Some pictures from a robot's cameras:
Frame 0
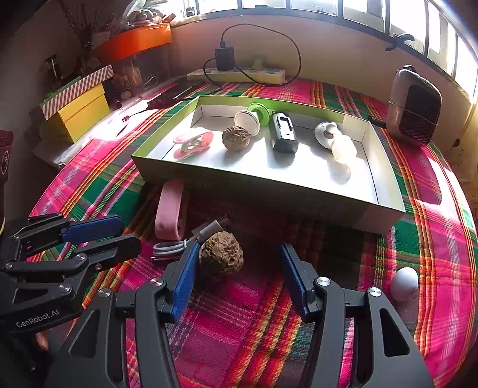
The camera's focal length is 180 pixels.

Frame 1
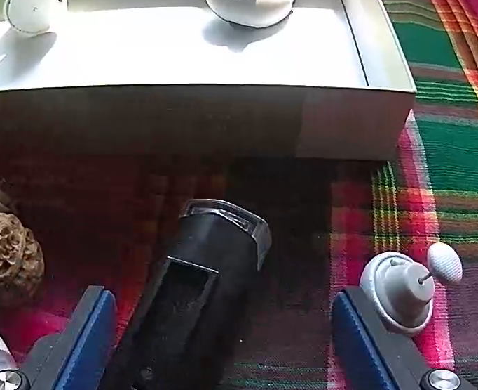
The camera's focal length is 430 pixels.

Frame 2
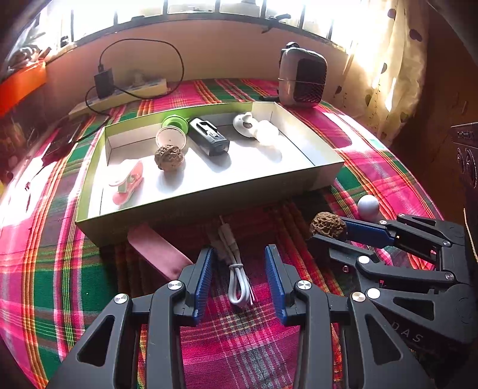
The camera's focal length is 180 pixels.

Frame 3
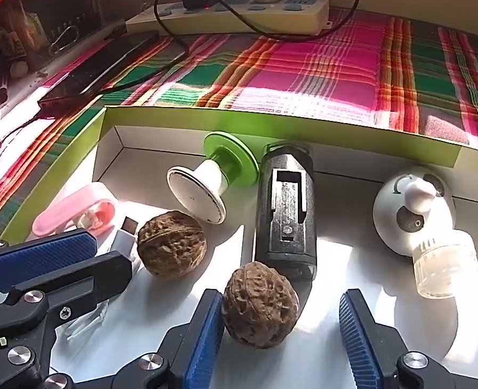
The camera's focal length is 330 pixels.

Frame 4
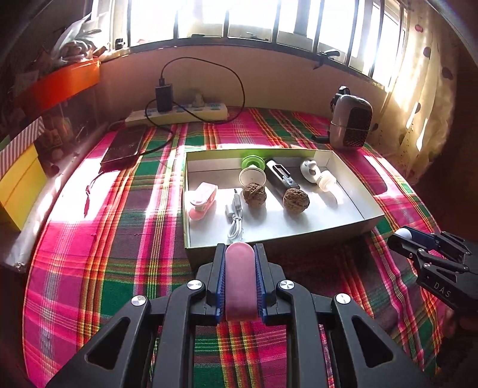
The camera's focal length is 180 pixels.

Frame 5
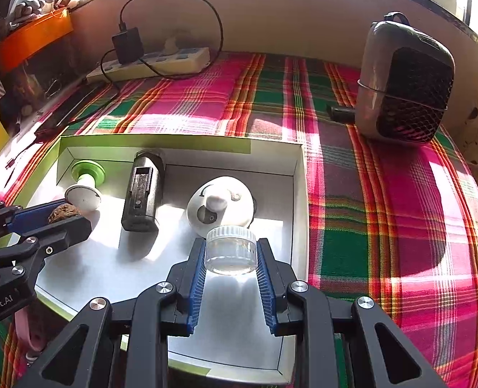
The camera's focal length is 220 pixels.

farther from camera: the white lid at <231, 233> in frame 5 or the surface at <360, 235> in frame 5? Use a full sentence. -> Of the pair the white lid at <231, 233> in frame 5 and the surface at <360, 235> in frame 5, the one farther out is the surface at <360, 235> in frame 5.
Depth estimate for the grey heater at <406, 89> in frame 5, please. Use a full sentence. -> Measured from the camera, the grey heater at <406, 89> in frame 5 is 14.4cm away.
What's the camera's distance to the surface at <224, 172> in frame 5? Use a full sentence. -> The z-distance from the camera to the surface at <224, 172> in frame 5 is 17.9cm.
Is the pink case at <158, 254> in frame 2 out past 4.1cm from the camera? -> yes
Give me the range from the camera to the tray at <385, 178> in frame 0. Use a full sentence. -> The tray at <385, 178> in frame 0 appears at a camera distance of 13.4cm.
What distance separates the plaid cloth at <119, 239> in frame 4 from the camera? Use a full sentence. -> Along the camera's viewing axis, the plaid cloth at <119, 239> in frame 4 is 17.3cm out.
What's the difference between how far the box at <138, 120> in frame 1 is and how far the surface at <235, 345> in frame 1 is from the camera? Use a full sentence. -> The additional distance from the camera to the box at <138, 120> in frame 1, beyond the surface at <235, 345> in frame 1, is 2.0cm.
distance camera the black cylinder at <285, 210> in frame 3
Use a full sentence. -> The photo places the black cylinder at <285, 210> in frame 3 at a depth of 13.5cm.
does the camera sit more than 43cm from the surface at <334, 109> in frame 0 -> no
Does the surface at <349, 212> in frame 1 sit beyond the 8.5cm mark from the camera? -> yes
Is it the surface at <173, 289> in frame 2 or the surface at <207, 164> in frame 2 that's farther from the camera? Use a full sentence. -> Of the surface at <173, 289> in frame 2 and the surface at <207, 164> in frame 2, the one sitting further away is the surface at <207, 164> in frame 2.
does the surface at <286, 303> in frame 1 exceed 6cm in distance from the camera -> yes
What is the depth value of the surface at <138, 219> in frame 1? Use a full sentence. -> The surface at <138, 219> in frame 1 appears at a camera distance of 14.3cm.
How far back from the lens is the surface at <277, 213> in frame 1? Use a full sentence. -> The surface at <277, 213> in frame 1 has a depth from the camera of 14.5cm.
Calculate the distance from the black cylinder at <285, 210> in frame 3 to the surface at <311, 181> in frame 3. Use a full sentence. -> Measured in 3D, the distance from the black cylinder at <285, 210> in frame 3 to the surface at <311, 181> in frame 3 is 2.0cm.
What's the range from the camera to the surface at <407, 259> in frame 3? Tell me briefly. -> The depth of the surface at <407, 259> in frame 3 is 13.1cm.
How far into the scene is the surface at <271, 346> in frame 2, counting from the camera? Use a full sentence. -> The surface at <271, 346> in frame 2 appears at a camera distance of 9.0cm.
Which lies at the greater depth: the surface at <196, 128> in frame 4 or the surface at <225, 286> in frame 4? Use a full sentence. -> Between the surface at <225, 286> in frame 4 and the surface at <196, 128> in frame 4, the one that lies farther from the camera is the surface at <196, 128> in frame 4.
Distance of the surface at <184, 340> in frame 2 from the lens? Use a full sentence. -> The surface at <184, 340> in frame 2 is at a depth of 8.8cm.
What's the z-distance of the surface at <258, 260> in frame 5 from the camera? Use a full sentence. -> Measured from the camera, the surface at <258, 260> in frame 5 is 11.0cm away.
